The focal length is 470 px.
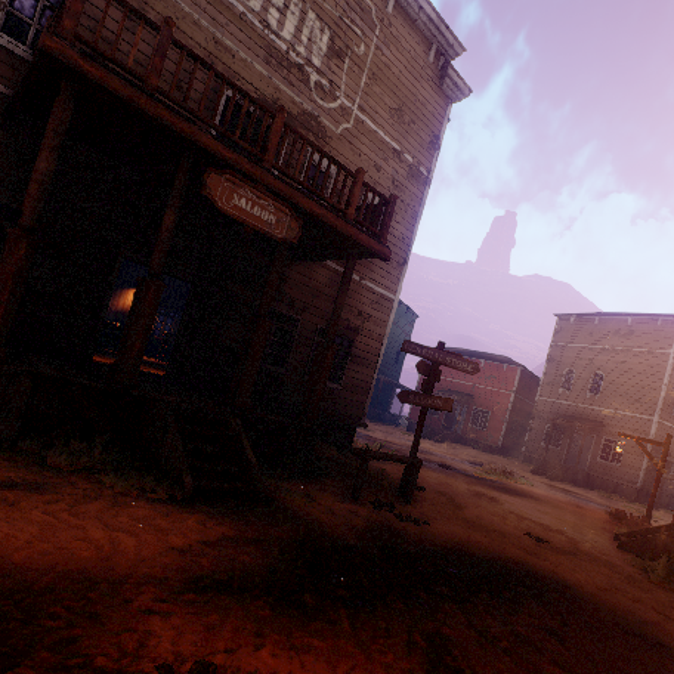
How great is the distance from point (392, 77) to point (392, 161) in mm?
2177

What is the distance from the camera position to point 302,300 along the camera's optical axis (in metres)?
12.5

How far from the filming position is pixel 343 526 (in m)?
6.33

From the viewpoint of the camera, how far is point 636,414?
26.8 m

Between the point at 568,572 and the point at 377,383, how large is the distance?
3550 cm

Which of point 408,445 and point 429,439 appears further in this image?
point 429,439

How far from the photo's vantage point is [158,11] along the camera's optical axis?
32.1 ft

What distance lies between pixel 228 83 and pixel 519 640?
809cm

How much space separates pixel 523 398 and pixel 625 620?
32.5 m

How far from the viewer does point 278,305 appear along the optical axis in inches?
475

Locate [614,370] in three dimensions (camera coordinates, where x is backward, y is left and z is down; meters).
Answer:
(-28.72, -17.50, 2.18)

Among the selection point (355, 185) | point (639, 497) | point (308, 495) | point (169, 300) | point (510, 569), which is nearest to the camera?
point (510, 569)

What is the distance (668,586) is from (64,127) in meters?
11.6

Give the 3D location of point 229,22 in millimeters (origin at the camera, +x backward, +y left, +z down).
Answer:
(-10704, 2195, -6501)

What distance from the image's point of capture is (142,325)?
7.27 metres

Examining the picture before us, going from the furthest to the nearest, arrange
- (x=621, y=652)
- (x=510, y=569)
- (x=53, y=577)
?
1. (x=510, y=569)
2. (x=621, y=652)
3. (x=53, y=577)

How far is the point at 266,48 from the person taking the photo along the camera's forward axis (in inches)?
444

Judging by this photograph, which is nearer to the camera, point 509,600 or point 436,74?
point 509,600

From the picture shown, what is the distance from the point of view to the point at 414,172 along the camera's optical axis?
14790mm

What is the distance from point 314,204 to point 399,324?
36.4m

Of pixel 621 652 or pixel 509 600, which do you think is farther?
pixel 509 600

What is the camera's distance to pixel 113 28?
30.5 ft

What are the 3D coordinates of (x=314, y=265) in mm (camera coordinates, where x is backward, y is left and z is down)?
(-12673, 558, -1809)
